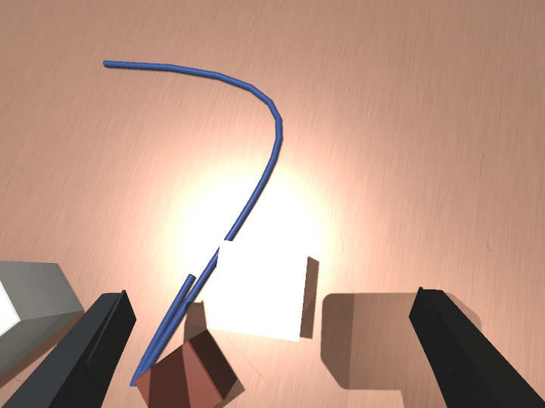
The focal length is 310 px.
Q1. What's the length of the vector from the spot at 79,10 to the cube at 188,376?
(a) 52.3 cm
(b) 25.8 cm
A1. b

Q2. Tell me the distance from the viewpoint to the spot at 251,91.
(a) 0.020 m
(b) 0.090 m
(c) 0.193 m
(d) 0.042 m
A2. c

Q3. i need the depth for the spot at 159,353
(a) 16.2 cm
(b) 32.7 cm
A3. a

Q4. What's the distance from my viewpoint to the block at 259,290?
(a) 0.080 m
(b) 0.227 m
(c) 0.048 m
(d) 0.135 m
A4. d

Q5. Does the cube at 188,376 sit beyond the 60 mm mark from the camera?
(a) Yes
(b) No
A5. a

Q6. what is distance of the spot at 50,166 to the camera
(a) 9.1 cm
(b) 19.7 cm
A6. b

